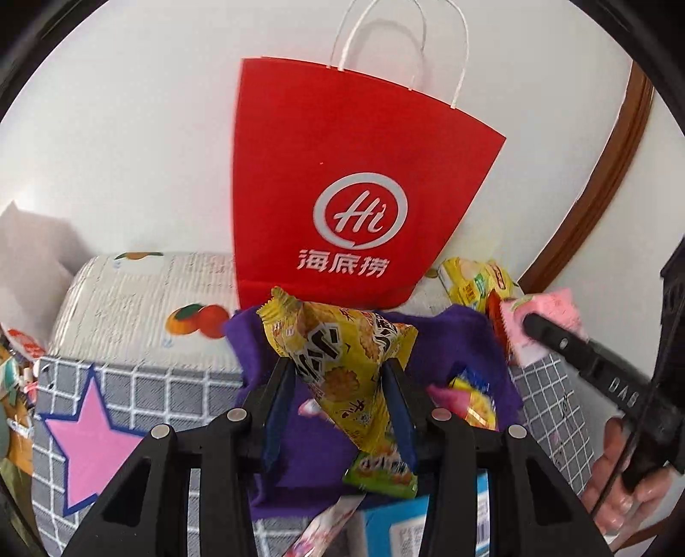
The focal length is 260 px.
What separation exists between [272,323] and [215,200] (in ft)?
0.872

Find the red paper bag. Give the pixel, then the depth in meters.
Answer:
(343, 184), 0.198 meters

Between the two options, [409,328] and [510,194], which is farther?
[510,194]

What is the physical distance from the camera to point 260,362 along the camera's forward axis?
232mm

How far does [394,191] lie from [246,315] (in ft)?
0.616

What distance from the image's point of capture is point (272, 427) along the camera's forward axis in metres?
0.075

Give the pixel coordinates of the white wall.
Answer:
(129, 129)

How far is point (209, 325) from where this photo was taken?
0.287 meters

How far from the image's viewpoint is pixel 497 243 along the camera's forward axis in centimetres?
47.5

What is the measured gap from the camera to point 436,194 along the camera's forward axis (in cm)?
21.6

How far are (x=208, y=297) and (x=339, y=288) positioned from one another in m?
0.169

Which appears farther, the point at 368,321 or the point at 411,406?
the point at 368,321

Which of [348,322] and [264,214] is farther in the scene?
[264,214]

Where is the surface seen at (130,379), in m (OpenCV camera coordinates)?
(-0.221, 0.088, 0.206)

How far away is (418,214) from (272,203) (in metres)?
0.133

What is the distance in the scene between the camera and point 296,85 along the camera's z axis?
0.129 meters

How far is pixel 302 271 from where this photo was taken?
0.276 metres

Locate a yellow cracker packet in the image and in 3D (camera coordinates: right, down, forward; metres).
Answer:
[343, 356], at (0.002, 0.024, 0.107)

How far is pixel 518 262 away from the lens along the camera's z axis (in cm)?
54.7

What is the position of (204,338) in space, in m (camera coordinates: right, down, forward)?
(-0.153, 0.047, 0.274)
